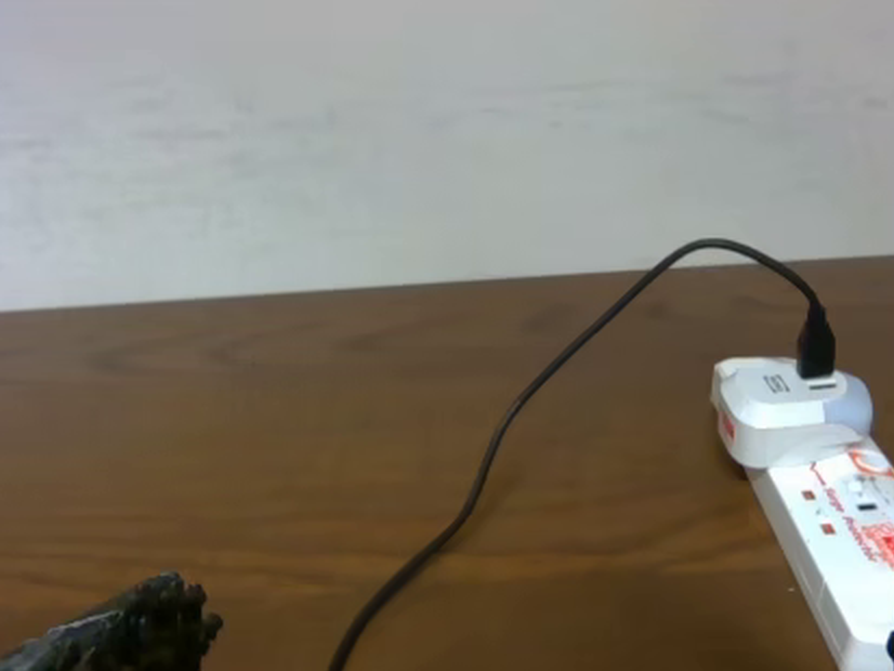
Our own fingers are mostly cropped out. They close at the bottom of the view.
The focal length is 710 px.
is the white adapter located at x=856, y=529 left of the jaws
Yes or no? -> No
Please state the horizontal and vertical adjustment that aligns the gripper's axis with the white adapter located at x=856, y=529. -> It's 137 mm right and 111 mm down in the gripper's frame.
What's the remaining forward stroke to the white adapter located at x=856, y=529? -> 176 mm in the pointing direction.
